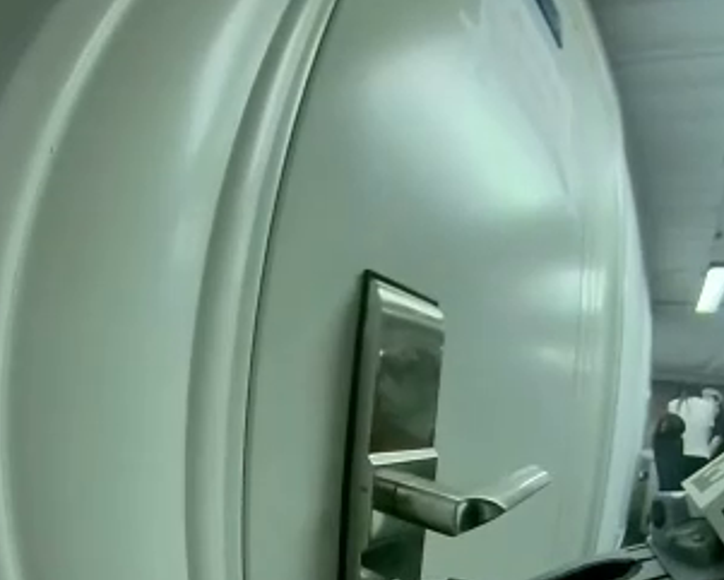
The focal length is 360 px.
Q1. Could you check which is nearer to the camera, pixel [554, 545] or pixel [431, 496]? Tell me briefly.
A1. Comparing pixel [554, 545] and pixel [431, 496], the smaller distance from the camera belongs to pixel [431, 496].

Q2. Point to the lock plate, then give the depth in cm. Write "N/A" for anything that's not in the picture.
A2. [398, 391], 20.3 cm

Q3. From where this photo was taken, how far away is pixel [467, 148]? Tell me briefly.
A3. The camera sees pixel [467, 148] at a depth of 30.7 cm.

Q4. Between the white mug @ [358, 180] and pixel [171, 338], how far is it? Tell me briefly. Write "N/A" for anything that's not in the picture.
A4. N/A

